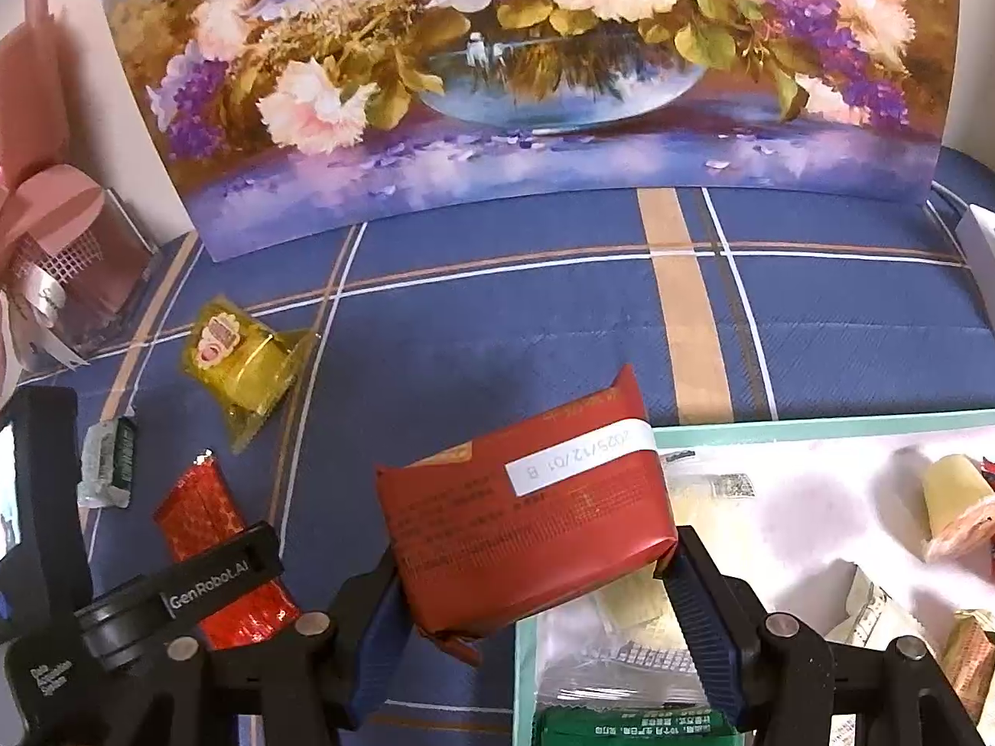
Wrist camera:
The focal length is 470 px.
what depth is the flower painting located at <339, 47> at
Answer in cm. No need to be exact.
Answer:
20 centimetres.
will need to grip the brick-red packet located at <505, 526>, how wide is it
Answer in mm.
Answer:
40 millimetres.
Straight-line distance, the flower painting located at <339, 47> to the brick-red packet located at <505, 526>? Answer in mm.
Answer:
289 millimetres.
